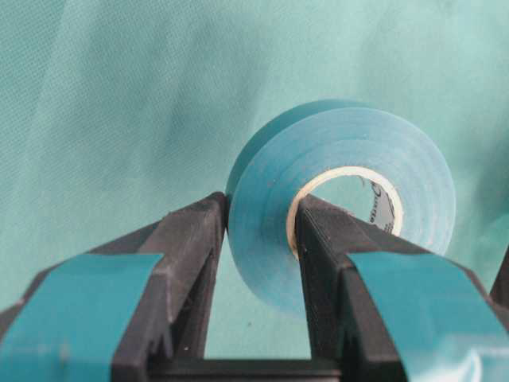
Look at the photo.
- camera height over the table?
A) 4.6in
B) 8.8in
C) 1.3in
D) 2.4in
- B)
